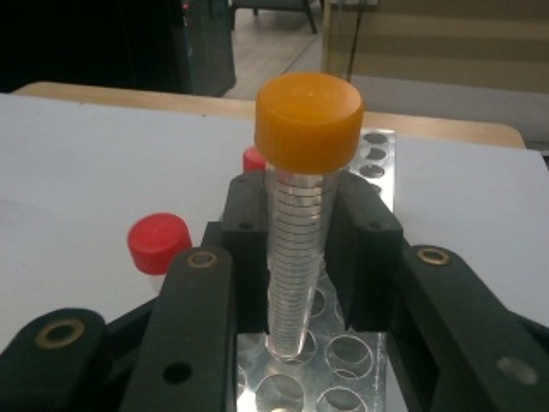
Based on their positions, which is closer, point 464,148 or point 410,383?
point 410,383

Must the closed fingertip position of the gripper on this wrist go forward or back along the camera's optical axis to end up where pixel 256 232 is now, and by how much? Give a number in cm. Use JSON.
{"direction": "back", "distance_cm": 3.5}

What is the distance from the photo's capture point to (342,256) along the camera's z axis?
86 millimetres

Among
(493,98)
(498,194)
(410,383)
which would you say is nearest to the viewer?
(410,383)

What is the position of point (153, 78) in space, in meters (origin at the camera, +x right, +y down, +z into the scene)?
(-0.502, -0.531, 1.536)

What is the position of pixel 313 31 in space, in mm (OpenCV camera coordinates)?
(341, -1547, 3306)

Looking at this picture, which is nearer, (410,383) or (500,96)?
(410,383)

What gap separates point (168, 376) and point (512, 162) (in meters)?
0.444

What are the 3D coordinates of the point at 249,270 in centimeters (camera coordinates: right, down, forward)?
(-0.5, 1.4, 8.0)

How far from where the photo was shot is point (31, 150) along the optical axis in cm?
44.2

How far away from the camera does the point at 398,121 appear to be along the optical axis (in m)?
0.507

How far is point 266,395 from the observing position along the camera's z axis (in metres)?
0.142

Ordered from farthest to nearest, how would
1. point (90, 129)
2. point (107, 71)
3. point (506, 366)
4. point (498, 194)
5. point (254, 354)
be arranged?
1. point (107, 71)
2. point (90, 129)
3. point (498, 194)
4. point (254, 354)
5. point (506, 366)

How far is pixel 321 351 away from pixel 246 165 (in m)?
0.085

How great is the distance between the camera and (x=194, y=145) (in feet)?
1.443

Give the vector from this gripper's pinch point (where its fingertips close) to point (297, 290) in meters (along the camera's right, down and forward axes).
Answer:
(-0.001, 0.017, -0.009)

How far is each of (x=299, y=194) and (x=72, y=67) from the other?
4.584ft

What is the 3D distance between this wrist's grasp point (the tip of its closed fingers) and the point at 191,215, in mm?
243

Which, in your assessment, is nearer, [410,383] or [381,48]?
[410,383]

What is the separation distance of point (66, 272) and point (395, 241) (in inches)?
11.39

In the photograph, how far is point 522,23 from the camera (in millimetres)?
1219

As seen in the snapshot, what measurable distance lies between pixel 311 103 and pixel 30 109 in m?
0.604

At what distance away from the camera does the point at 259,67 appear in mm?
2602

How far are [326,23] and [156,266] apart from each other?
4.947ft

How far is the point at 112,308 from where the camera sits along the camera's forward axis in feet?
0.865

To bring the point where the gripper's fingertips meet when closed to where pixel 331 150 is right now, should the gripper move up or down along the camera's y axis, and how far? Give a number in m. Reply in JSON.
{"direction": "up", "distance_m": 0.017}

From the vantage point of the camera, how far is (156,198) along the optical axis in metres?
0.362
